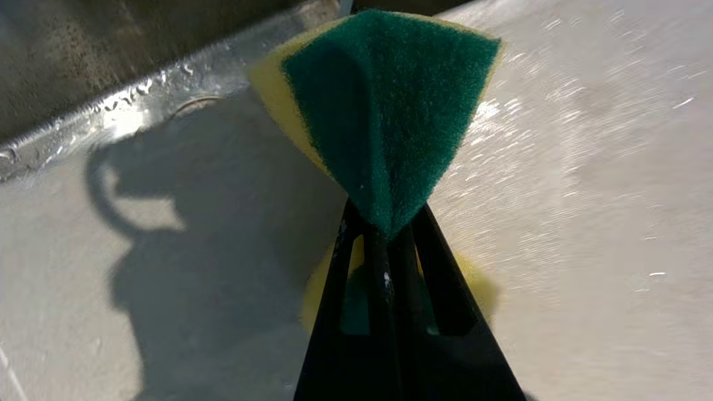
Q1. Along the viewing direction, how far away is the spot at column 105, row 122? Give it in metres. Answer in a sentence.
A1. The spot at column 105, row 122 appears at a camera distance of 0.494 m.

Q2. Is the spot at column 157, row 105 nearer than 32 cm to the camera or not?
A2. no

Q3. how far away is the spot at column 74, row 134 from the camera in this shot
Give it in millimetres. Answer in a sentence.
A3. The range from the camera to the spot at column 74, row 134 is 487 mm.

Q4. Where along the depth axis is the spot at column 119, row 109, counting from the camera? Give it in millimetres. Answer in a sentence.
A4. From the viewpoint of this photo, the spot at column 119, row 109 is 499 mm away.

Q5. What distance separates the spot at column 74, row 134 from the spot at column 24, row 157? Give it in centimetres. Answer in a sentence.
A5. The real-world distance between the spot at column 74, row 134 and the spot at column 24, row 157 is approximately 6.0 cm.

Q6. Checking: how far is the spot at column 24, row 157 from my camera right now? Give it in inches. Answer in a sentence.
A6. From the viewpoint of this photo, the spot at column 24, row 157 is 18.9 in away.

